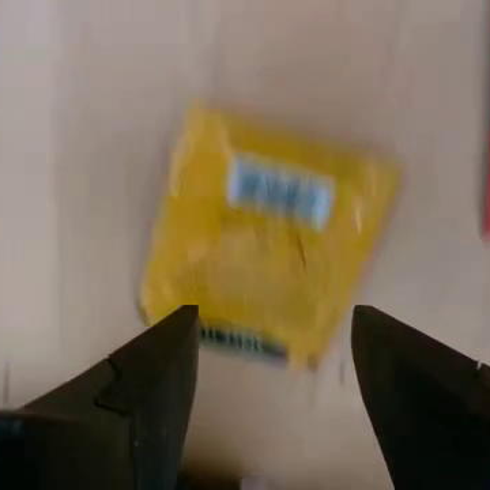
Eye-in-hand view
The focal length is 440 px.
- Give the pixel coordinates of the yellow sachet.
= (262, 252)
